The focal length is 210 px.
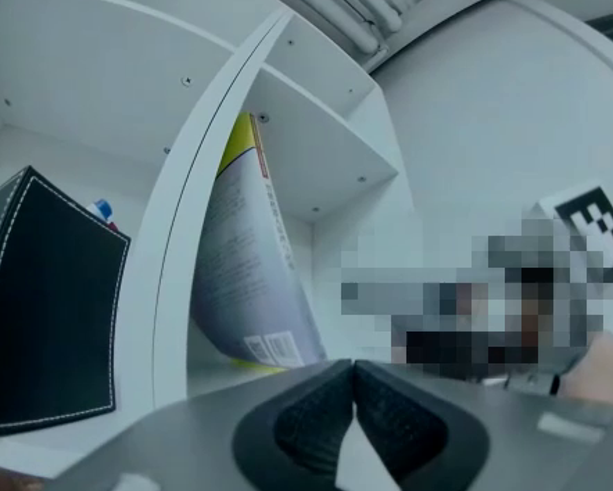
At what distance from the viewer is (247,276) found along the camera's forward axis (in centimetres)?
18.9

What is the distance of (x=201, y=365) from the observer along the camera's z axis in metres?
0.25

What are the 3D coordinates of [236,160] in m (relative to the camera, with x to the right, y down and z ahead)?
(-0.069, -0.082, 0.198)

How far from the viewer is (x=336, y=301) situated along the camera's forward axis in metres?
0.38

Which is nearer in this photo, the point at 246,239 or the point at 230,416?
the point at 230,416

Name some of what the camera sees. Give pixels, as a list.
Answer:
- black box (46, 305)

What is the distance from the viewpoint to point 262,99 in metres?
0.22

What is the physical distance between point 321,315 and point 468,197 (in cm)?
54.2

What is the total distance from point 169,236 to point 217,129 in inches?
3.30

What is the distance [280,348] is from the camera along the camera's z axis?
0.570ft

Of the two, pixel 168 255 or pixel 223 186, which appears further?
pixel 223 186

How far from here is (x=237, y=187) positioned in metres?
0.20

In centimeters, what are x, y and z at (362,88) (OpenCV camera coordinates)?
(12.6, -40.6, 45.4)

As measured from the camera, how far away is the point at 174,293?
96 millimetres

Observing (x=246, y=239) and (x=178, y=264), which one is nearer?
(x=178, y=264)

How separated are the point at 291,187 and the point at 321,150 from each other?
0.335 ft

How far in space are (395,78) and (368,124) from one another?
837 millimetres

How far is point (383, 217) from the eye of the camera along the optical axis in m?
0.34
